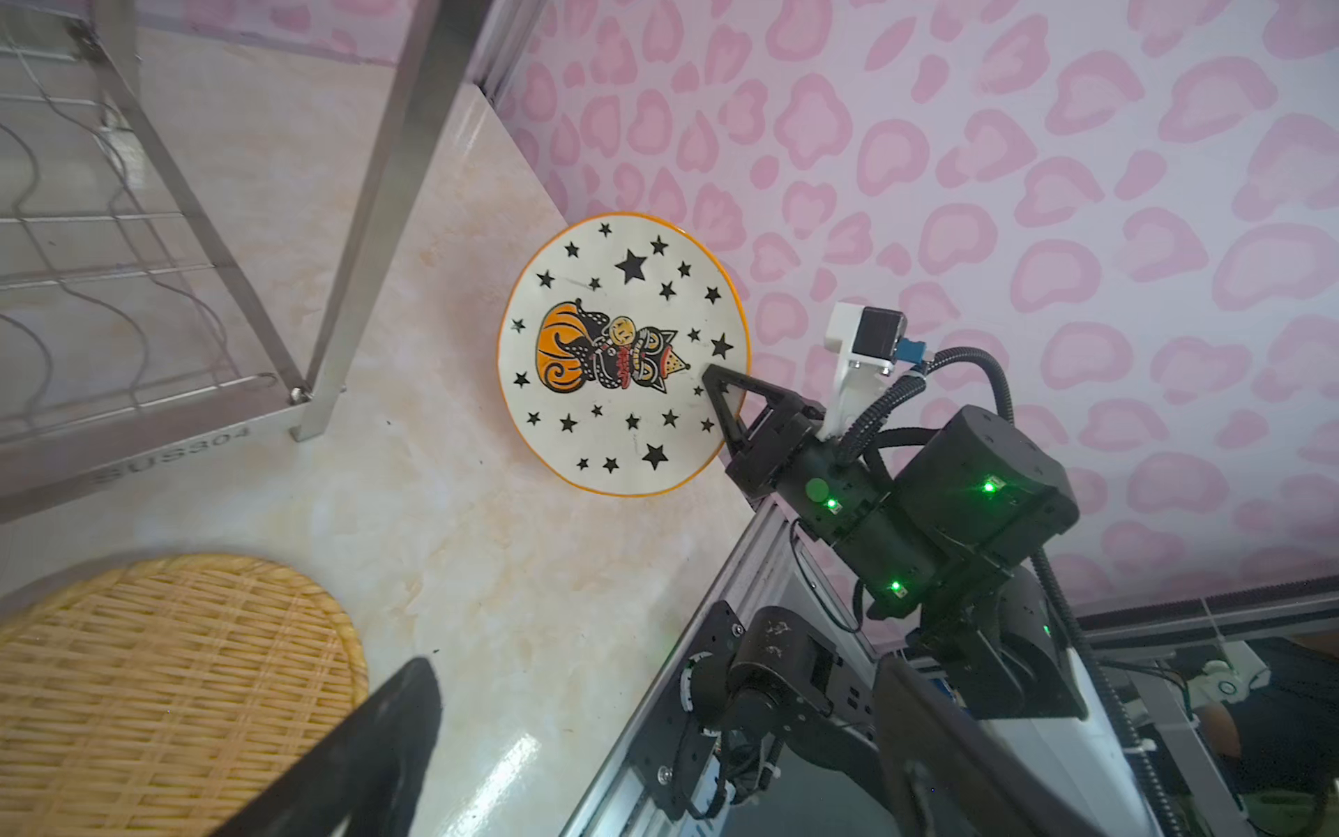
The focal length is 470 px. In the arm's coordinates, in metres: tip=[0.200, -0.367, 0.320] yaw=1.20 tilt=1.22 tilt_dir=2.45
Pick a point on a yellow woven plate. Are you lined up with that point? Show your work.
Yellow woven plate: at (183, 669)
Going straight down, the gripper lands at: (322, 752)
Error right in the picture: about -0.083 m
Error up in the picture: about 0.033 m
Picture right, in the arm's axes = (cos(yaw), sin(yaw)) = (cos(1.20), sin(1.20)) = (0.362, 0.932)
Picture up, in the arm's axes = (-sin(yaw), cos(yaw)) = (-0.932, 0.362)
Move = error right * picture right + error up * picture up = -0.083 * (0.362, 0.932) + 0.033 * (-0.932, 0.362) = (-0.061, -0.065) m
Goal = tip + move = (0.200, -0.367) + (-0.061, -0.065) = (0.139, -0.432) m
Distance to move = sqrt((-0.061)^2 + (-0.065)^2) = 0.089 m
Lined up (within 0.02 m)? 0.089 >= 0.02, so no
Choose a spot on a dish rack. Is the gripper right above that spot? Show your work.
Dish rack: at (150, 370)
Going straight down, the gripper lands at: (322, 752)
Error right in the picture: about -0.172 m
Error up in the picture: about 0.191 m
Picture right, in the arm's axes = (cos(yaw), sin(yaw)) = (cos(1.20), sin(1.20)) = (0.362, 0.932)
Picture up, in the arm's axes = (-sin(yaw), cos(yaw)) = (-0.932, 0.362)
Move = error right * picture right + error up * picture up = -0.172 * (0.362, 0.932) + 0.191 * (-0.932, 0.362) = (-0.240, -0.091) m
Goal = tip + move = (0.200, -0.367) + (-0.240, -0.091) = (-0.040, -0.458) m
Distance to move = sqrt((-0.240)^2 + (-0.091)^2) = 0.257 m
Lined up (within 0.02 m)? 0.257 >= 0.02, so no
